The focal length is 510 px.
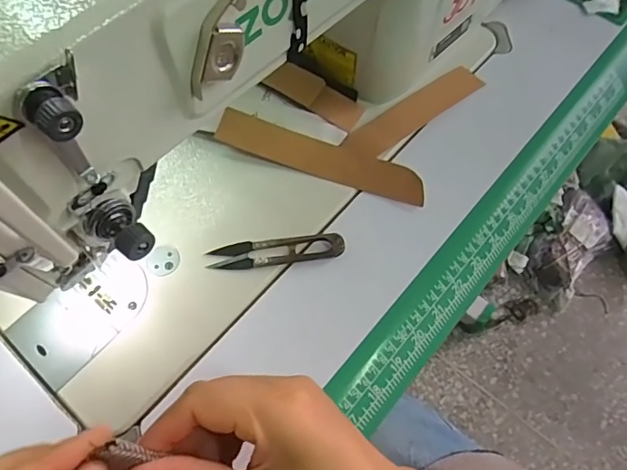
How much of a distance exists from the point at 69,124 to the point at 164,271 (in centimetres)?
20.9

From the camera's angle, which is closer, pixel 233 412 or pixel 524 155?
pixel 233 412

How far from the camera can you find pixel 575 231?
3.736ft

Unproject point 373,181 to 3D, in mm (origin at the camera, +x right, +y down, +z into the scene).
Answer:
(47, -43, 404)

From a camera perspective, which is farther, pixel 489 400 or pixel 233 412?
pixel 489 400

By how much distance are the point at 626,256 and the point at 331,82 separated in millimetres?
997

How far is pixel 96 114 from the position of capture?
213 mm

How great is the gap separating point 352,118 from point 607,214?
961 millimetres

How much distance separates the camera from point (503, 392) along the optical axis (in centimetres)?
105.2

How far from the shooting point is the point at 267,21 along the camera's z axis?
25.5 cm

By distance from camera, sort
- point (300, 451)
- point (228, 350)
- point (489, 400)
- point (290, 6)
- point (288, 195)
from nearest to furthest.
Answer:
point (300, 451), point (290, 6), point (228, 350), point (288, 195), point (489, 400)

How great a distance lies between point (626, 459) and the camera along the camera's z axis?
986 millimetres

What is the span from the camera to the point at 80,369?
1.149ft

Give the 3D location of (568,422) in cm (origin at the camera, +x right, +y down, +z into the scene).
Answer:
(50.9, 37.5, 101.9)

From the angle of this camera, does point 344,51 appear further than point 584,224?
No

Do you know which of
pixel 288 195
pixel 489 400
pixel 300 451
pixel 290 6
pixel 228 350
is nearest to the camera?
pixel 300 451

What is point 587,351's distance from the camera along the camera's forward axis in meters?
1.094

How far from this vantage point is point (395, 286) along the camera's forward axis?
14.38 inches

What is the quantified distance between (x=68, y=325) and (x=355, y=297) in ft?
0.675

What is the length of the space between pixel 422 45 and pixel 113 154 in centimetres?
27.5

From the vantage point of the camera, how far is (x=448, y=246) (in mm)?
384

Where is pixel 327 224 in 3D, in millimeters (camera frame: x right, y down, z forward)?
(10, -8, 393)

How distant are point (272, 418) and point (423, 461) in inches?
11.13
